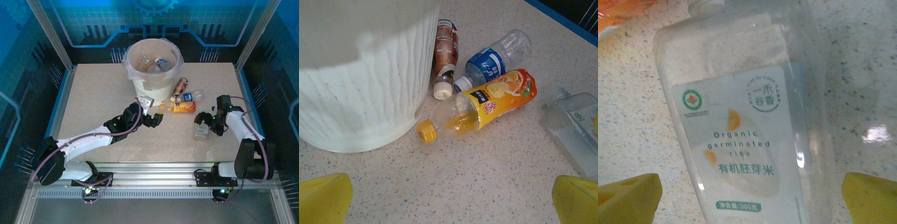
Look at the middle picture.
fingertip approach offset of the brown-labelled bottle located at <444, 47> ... 31.1 centimetres
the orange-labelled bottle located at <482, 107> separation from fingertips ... 20.3 centimetres
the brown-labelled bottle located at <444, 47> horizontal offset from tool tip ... left: 1.5 centimetres
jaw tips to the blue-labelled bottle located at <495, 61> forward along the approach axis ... 28.4 centimetres
